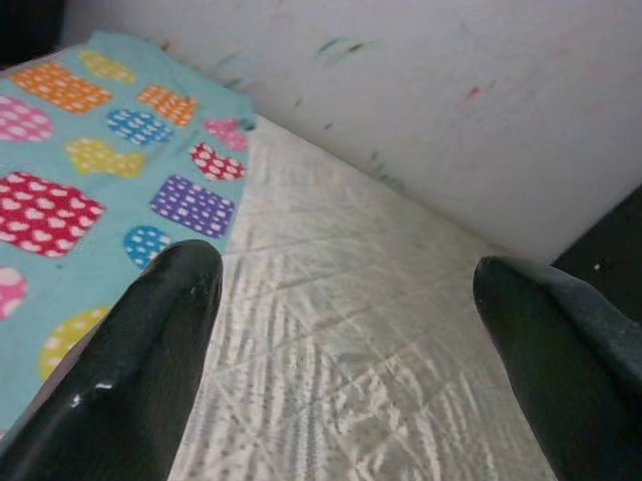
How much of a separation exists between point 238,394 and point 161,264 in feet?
1.495

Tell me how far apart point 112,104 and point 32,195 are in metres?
0.339

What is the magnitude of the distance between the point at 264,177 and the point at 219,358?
518 mm

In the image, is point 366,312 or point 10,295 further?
point 366,312

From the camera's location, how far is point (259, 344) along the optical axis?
569 millimetres

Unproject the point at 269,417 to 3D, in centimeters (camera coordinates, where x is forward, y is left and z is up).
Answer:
(49.2, 7.3, -21.5)

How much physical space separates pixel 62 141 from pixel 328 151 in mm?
796

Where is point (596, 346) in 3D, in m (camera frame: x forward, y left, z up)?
(0.062, -0.041, -0.016)

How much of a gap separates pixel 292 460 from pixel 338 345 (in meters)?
0.213

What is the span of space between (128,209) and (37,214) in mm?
121

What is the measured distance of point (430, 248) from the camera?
1160 millimetres

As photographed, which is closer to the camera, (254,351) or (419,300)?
(254,351)

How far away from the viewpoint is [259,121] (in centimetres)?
116.8

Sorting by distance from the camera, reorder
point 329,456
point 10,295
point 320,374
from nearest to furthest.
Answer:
point 10,295 → point 329,456 → point 320,374

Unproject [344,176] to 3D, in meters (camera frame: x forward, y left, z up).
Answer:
(1.210, -0.046, 0.189)

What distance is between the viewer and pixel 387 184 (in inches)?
54.48

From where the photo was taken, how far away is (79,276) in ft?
1.630

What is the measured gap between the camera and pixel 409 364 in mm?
712

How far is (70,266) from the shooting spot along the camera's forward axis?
50.1 centimetres

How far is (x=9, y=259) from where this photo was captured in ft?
1.530

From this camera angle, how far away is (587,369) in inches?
2.48

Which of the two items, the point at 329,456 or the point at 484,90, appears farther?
the point at 484,90

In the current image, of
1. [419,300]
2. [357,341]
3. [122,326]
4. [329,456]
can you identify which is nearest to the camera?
[122,326]
